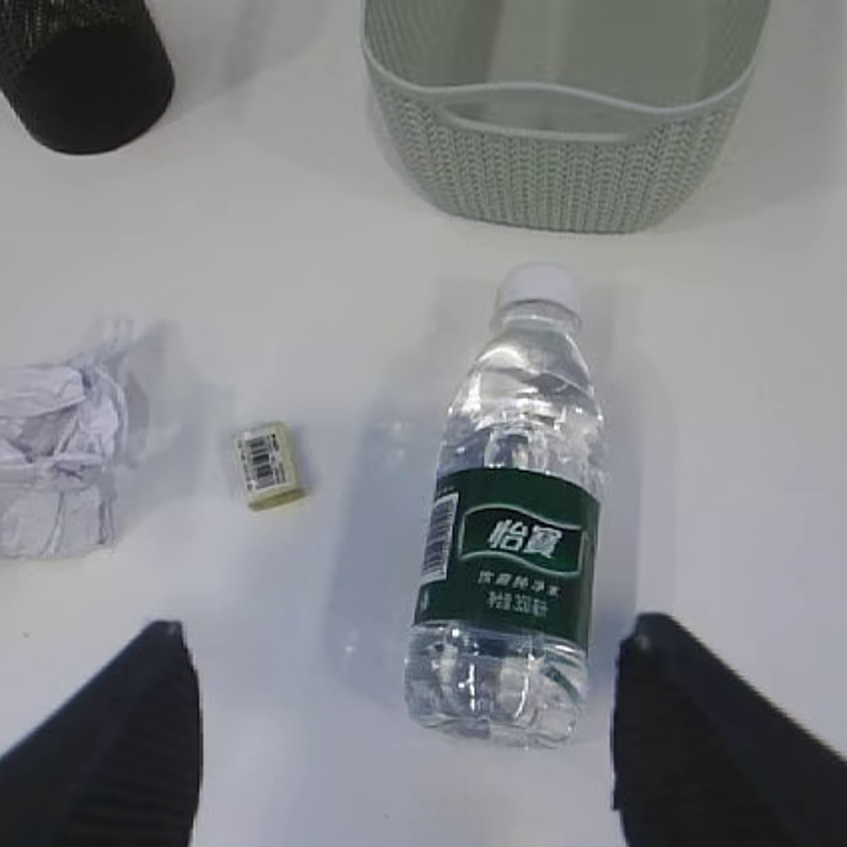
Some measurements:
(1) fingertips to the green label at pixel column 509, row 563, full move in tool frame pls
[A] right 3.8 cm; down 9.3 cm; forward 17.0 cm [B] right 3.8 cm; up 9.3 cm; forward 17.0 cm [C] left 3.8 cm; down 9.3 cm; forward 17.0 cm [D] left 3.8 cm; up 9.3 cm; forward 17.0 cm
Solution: A
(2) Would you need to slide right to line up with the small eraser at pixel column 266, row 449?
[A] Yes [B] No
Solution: B
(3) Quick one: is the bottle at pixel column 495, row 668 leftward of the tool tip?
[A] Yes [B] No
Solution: B
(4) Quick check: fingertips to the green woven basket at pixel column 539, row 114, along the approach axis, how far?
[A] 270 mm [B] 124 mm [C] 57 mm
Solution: A
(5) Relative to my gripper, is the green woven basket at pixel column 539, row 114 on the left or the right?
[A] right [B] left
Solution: A
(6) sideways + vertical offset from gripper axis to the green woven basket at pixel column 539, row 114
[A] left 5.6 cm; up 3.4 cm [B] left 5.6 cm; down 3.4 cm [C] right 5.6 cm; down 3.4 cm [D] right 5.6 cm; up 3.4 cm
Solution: D
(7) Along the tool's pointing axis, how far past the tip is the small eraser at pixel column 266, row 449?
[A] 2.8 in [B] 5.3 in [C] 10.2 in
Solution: C
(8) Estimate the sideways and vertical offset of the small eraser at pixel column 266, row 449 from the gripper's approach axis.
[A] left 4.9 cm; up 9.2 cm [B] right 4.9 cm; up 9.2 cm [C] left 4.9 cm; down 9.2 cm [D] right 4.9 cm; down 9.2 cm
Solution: C
